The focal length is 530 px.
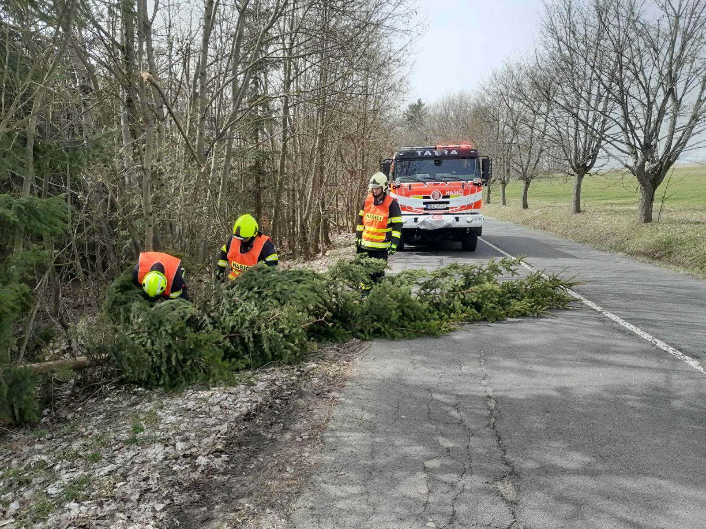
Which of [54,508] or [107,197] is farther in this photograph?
[107,197]

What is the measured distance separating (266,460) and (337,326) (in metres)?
3.05

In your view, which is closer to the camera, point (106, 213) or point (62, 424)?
point (62, 424)

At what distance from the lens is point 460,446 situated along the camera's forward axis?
12.9ft

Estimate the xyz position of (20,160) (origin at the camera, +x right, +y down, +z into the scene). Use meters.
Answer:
(-2.97, -0.93, 4.69)

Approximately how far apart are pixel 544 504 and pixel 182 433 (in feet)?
8.84

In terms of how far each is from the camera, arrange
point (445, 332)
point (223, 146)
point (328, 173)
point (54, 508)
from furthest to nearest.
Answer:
point (328, 173) → point (223, 146) → point (445, 332) → point (54, 508)

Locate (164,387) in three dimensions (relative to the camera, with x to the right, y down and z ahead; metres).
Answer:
(-1.87, 1.22, 5.21)

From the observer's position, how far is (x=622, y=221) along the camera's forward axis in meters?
22.2

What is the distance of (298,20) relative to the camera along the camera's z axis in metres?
10.9

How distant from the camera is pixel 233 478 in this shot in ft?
11.9

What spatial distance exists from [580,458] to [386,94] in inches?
945

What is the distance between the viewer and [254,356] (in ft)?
18.8

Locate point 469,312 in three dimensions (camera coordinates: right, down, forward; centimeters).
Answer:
(168, 70, 757)

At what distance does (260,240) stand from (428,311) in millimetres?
2534

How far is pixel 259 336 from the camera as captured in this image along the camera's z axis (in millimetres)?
5727

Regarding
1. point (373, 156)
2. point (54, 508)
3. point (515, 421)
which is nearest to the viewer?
point (54, 508)

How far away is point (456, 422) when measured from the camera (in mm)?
4359

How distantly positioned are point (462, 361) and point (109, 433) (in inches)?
142

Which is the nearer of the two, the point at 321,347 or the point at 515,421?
the point at 515,421

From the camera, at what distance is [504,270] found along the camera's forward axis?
11992 millimetres

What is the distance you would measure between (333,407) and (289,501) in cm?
147

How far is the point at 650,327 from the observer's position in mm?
7090
